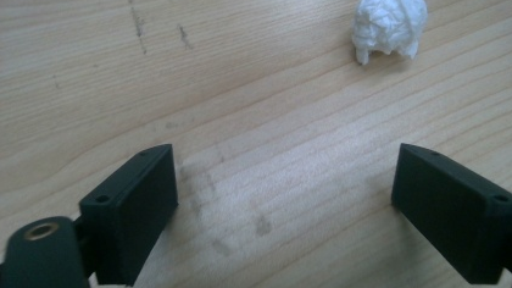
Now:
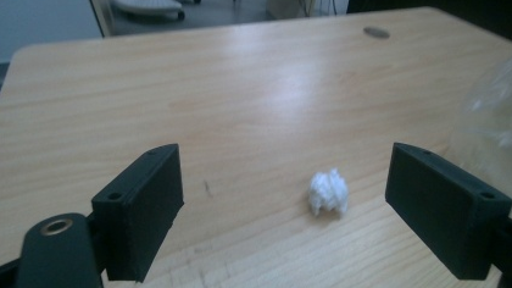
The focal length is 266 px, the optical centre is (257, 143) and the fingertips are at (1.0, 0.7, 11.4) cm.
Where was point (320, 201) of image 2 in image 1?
[375, 35]
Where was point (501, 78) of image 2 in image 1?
out of view
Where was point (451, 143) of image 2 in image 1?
out of view
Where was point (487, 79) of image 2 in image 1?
out of view
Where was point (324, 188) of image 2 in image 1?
[385, 7]
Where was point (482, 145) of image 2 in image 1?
out of view
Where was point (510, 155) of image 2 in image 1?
out of view
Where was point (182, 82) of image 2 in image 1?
out of view
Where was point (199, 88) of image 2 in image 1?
out of view
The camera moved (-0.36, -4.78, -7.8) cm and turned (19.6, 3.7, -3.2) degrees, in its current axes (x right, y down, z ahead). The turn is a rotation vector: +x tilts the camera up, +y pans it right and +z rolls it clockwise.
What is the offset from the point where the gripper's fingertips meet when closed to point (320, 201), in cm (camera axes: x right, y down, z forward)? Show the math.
Same point in image 1: (375, 35)
Lens distortion: small
With the camera's turn undone = (375, 35) rotated by (-19.6, -3.7, 3.2) degrees = (351, 138)
Disparity in y = 138 - 201 = -63 px
Pixels from centre = 138 - 143 = -5 px
Depth = (focal length · move down - pixels from centre · move ahead) / disparity = (266 · (-4.78) - (-5) · (-7.8)) / (-63) = (-1271.48 - 39) / (-63) = -1310.48 / (-63) = 20.8 cm
Right of the camera = (x - centre x) · depth / focal length = (320 - 257) · 20.8 / 266 = 4.9 cm
Down from the camera = (y - centre y) · depth / focal length = (201 - 143) · 20.8 / 266 = 4.5 cm
Offset = (right, down, depth) - fingertips = (4.9, 4.5, 20.8) - (1.0, 0.7, 11.4) = (3.9, 3.8, 9.4) cm
Between the fingers? no
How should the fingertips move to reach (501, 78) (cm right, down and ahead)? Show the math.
Same point in image 1: out of view, so can't triangulate
Depth by eye ≈ 19.6 cm
Right of the camera ≈ 18.2 cm
Down from the camera ≈ -4.8 cm
Offset = (right, down, depth) - fingertips = (18.2, -4.8, 19.6) - (1.0, 0.7, 11.4) = (17.2, -5.5, 8.2) cm
Between the fingers? no
